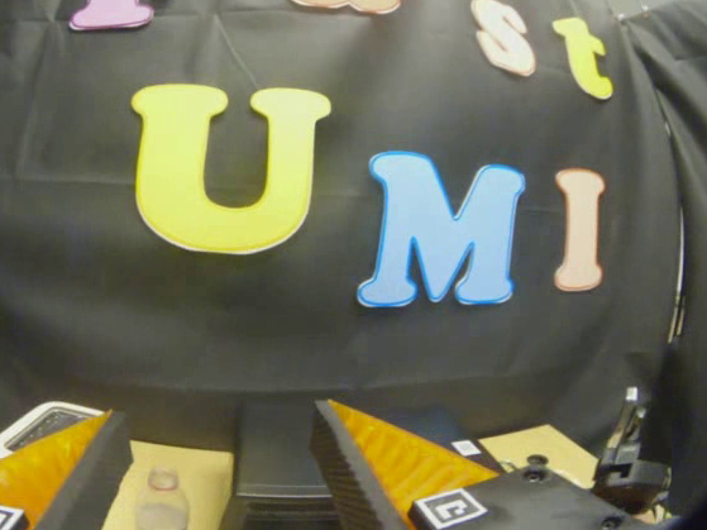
The small bottle @ column 161, row 519 and the white toaster @ column 36, row 428 are 255mm apart.
When the white toaster @ column 36, row 428 and the surface at column 502, row 142 are compared by camera distance, the farther is the surface at column 502, row 142.
Judging by eye, the oven @ column 282, row 478 is 403mm from the camera.
From the viewpoint of this photo, the small bottle @ column 161, row 519 is 322mm away.
Between the surface at column 331, row 256 and the surface at column 58, row 414, the more distant from the lens is the surface at column 331, row 256.
The camera sees the surface at column 122, row 49 at a depth of 577mm.
